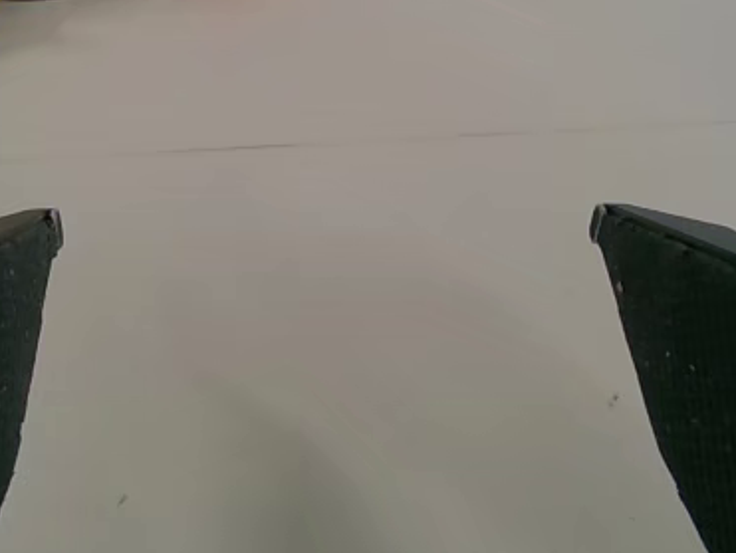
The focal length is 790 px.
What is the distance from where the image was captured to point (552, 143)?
324 mm

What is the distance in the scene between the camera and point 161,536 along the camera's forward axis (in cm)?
15.7

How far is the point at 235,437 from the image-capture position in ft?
0.595

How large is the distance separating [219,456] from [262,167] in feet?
0.523

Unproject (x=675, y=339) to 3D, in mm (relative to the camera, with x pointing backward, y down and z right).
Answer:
(-90, 7, 33)

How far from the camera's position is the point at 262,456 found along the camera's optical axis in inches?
6.97

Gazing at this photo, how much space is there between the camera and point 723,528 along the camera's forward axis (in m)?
0.082

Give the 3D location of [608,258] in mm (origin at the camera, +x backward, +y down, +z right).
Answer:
(-107, -3, 31)

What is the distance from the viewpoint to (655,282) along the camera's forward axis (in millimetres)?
94

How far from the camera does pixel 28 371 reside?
0.301 feet

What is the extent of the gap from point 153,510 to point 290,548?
29 millimetres

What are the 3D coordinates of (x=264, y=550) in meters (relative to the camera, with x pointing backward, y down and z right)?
(-0.157, 0.053, -0.021)

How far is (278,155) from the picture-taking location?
0.321 m

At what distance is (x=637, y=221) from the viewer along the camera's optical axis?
100 mm
